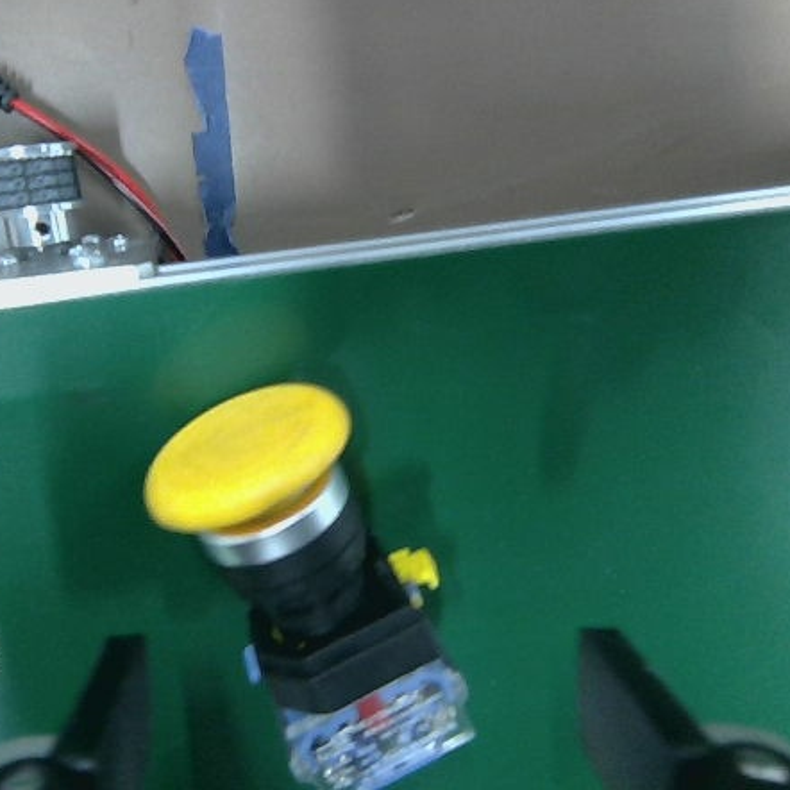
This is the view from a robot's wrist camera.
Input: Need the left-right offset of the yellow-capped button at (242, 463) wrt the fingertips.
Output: Left: 2.1 cm
